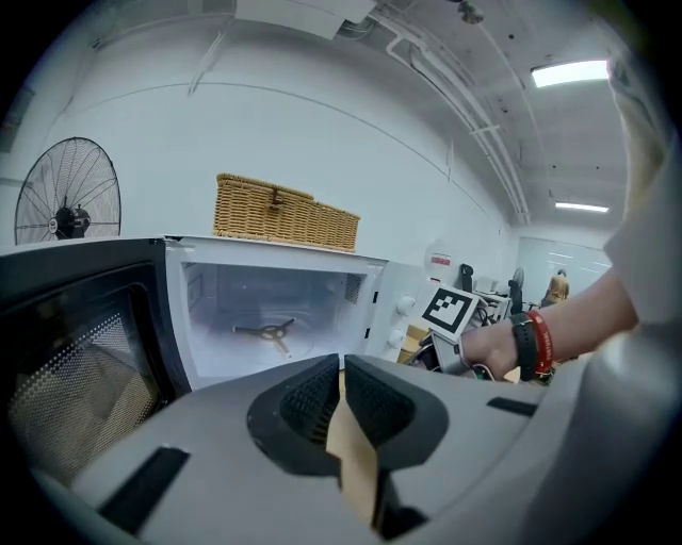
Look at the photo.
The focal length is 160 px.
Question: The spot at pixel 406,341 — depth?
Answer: 49cm.

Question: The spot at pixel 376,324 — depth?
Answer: 32cm.

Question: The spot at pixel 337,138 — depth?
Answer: 105cm.

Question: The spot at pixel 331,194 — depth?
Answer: 112cm.

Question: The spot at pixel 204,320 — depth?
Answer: 28cm.

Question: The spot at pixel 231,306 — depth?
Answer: 41cm.

